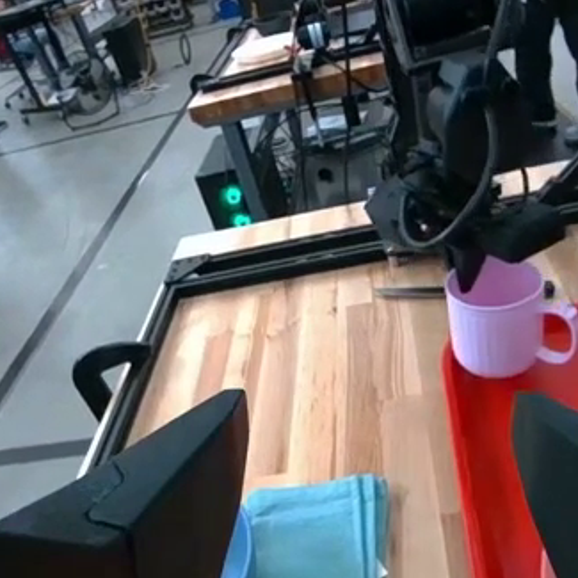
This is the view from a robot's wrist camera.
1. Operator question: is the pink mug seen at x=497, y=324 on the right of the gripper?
yes
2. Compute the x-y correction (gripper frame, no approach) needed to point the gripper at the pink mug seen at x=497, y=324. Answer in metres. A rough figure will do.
0.13 m to the right and 0.12 m down
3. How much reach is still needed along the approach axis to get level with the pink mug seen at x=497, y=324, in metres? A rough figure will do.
0.39 m
